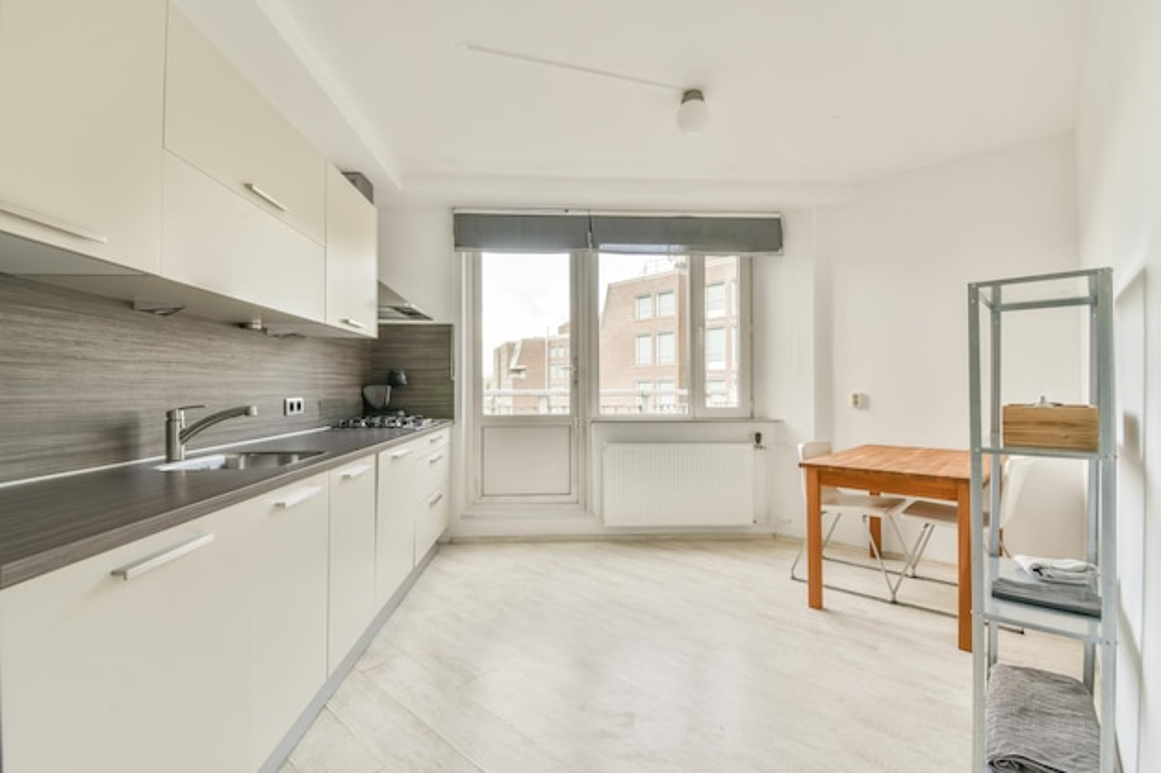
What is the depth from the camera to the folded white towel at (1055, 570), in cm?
152.2
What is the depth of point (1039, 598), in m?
1.410
